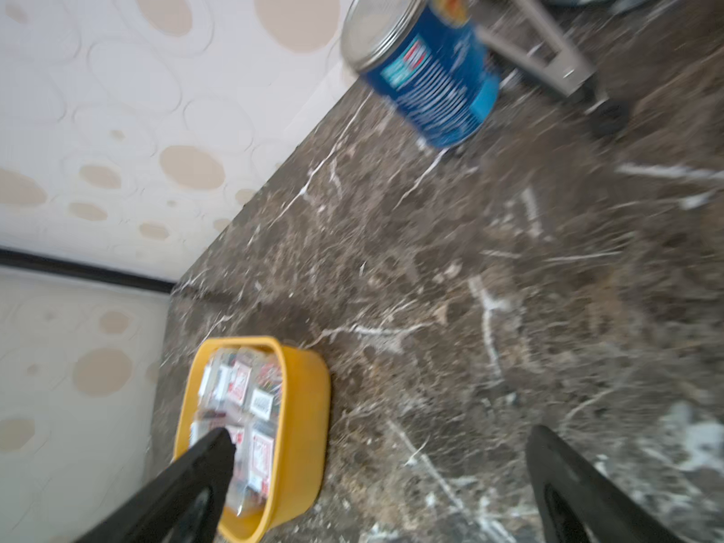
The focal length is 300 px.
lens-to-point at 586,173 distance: 19.1 centimetres.
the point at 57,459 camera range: 65.7 centimetres.
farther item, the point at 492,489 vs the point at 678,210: The point at 492,489.
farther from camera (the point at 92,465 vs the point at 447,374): The point at 92,465.
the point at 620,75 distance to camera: 18.9 centimetres.
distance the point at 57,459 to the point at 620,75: 103.0 centimetres.
